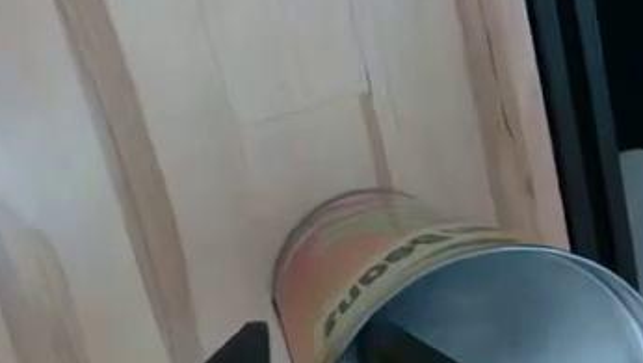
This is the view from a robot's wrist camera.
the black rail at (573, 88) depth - 21.4 centimeters
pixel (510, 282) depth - 10.9 centimeters
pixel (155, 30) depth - 19.0 centimeters
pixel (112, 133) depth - 19.0 centimeters
